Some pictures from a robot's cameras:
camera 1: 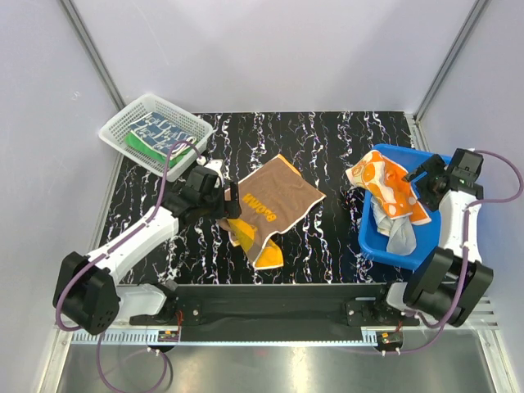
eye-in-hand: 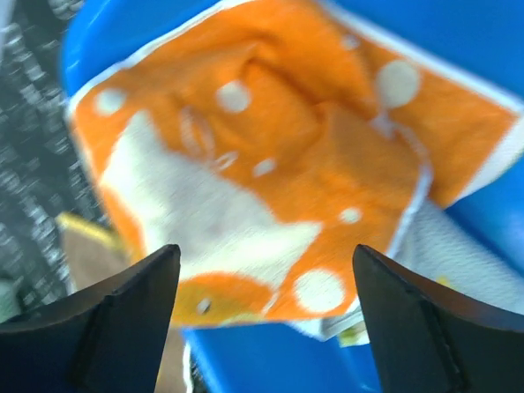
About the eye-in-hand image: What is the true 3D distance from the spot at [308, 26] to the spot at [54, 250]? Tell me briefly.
Estimated: 49.7 cm.
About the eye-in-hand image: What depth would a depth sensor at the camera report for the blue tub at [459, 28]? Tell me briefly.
Roughly 21.2 cm.
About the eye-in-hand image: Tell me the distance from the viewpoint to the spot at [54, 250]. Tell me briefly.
Around 52.5 cm.
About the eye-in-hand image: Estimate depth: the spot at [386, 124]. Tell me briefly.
About 23.0 cm.
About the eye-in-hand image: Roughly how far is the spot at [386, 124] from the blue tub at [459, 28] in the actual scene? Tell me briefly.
roughly 7.1 cm
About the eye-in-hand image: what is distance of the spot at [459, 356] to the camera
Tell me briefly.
It's roughly 6.6 cm from the lens.
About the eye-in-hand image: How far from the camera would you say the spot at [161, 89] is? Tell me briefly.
Estimated at 22.7 cm.
